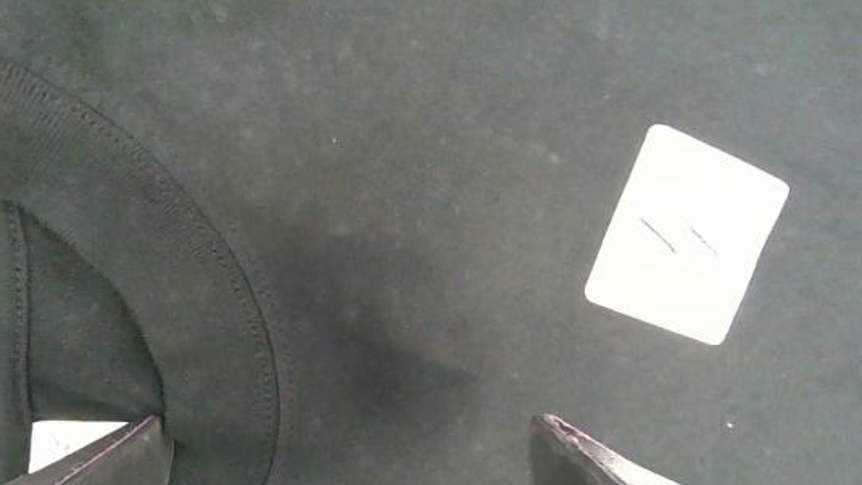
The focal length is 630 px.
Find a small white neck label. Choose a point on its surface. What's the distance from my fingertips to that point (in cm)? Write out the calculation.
Where the fingertips would meet: pixel (346, 428), depth ≈ 14.8 cm
Small white neck label: pixel (698, 213), depth ≈ 17.2 cm
Forward = object depth - fingertip depth = 17.2 - 14.8 = 2.4 cm
Right of the fingertips ≈ 9.6 cm
Down from the fingertips ≈ -5.5 cm
Straight-line distance = sqrt(forward^2 + right^2 + down^2) = sqrt(2.4^2 + 9.6^2 + (-5.5)^2) = 11.3 cm
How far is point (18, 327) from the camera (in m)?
0.134
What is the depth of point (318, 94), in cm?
14.0
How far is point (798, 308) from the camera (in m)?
0.190
